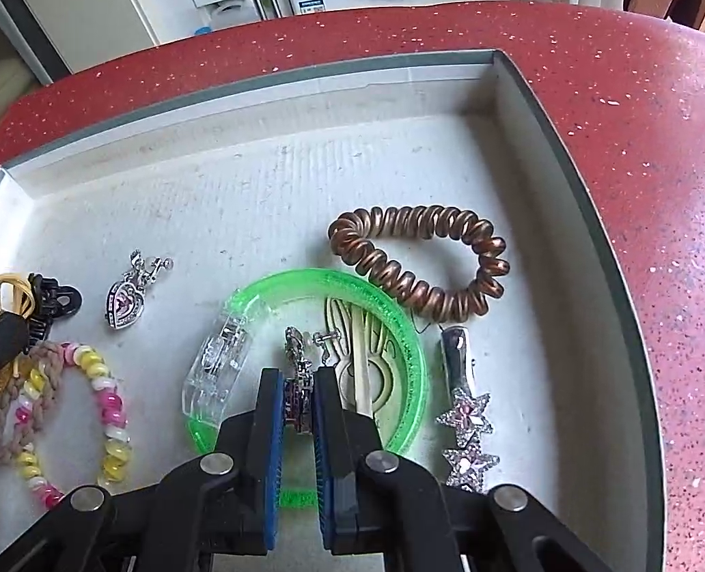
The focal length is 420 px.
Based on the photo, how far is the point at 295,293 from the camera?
141 mm

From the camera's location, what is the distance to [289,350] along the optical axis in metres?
0.135

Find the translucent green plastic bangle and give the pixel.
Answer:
[372,297]

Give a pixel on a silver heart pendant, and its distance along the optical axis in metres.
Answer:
(128, 304), 0.150 metres

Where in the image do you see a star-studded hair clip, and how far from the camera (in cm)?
(466, 424), 11.3 cm

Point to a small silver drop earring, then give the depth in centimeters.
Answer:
(300, 365), 13.3 centimeters

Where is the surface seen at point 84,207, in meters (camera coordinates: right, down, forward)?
(-0.148, -0.044, 0.197)

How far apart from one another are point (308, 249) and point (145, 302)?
0.072m

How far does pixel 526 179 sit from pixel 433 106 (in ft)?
0.192

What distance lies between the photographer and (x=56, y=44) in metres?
0.685

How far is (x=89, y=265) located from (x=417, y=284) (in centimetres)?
15.3

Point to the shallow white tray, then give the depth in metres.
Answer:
(529, 97), 0.144 metres

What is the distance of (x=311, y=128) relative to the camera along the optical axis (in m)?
0.194

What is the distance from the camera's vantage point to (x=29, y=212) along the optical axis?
0.206m

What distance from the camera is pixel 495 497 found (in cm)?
6.8

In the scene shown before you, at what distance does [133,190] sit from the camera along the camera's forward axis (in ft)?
0.640

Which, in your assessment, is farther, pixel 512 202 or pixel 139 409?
pixel 512 202

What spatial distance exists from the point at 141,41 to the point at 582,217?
3.174 feet

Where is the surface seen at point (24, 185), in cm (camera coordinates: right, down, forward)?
(-20.4, -6.4, 19.9)

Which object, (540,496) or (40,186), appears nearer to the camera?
(540,496)

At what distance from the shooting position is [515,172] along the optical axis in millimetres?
165

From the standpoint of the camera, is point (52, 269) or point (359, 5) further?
point (359, 5)

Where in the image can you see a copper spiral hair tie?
(424, 254)
